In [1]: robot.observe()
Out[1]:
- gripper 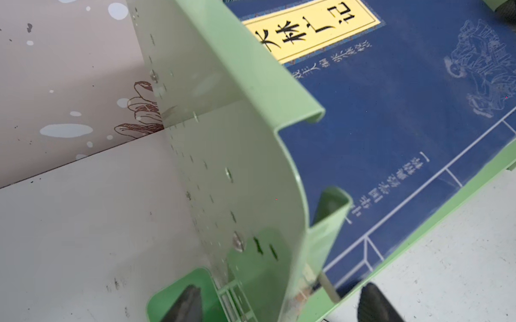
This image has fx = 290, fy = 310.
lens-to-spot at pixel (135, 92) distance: 19in.
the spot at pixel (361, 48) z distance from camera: 6in.
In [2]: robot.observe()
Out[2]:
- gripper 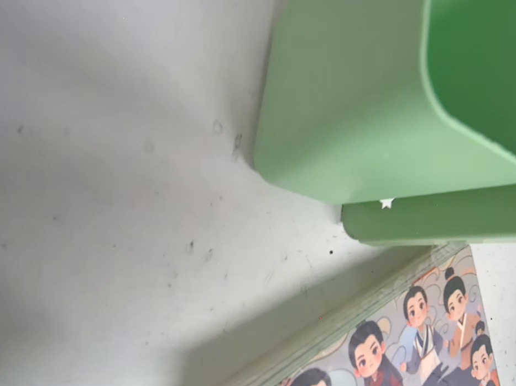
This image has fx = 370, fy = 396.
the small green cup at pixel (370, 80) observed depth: 4in.
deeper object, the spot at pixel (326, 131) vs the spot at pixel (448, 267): The spot at pixel (448, 267).
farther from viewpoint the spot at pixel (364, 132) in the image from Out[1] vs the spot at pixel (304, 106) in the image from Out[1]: The spot at pixel (364, 132) in the image from Out[1].
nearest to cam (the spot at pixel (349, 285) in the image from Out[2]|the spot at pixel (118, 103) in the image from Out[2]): The spot at pixel (118, 103) in the image from Out[2].
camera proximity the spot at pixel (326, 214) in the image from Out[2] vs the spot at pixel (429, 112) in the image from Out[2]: The spot at pixel (429, 112) in the image from Out[2].
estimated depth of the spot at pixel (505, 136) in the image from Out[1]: 5in.
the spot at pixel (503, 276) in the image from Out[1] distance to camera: 15in.
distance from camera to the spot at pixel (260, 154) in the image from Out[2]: 6in.
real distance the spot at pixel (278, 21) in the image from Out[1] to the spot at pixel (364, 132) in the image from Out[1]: 3in.
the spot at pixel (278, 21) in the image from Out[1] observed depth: 6in.
